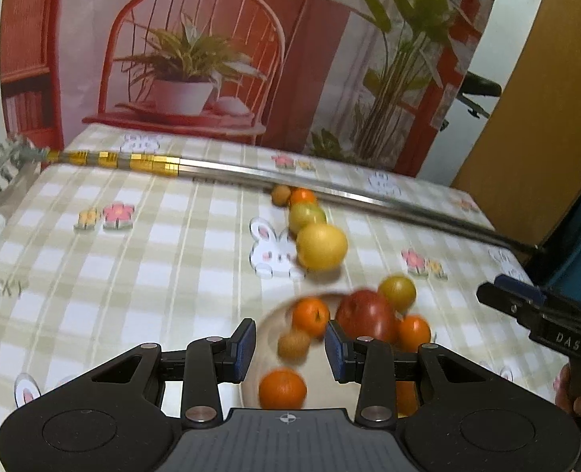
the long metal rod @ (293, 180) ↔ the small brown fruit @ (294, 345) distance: 26.1cm
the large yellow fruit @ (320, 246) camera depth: 31.6cm
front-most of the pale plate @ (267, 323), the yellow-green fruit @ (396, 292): the pale plate
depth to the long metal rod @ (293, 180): 43.3cm
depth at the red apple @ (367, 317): 24.1cm
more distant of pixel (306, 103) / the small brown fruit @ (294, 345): pixel (306, 103)
